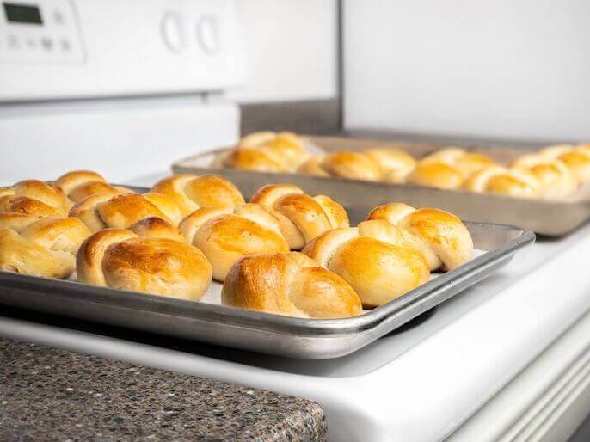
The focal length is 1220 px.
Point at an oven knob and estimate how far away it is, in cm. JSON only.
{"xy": [173, 32], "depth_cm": 140.2}
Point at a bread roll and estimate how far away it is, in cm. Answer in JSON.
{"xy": [289, 287], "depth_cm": 81.1}
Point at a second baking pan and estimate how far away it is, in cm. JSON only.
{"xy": [440, 198], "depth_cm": 110.8}
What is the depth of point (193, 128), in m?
1.448
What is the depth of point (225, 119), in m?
1.511
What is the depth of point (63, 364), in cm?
78.5
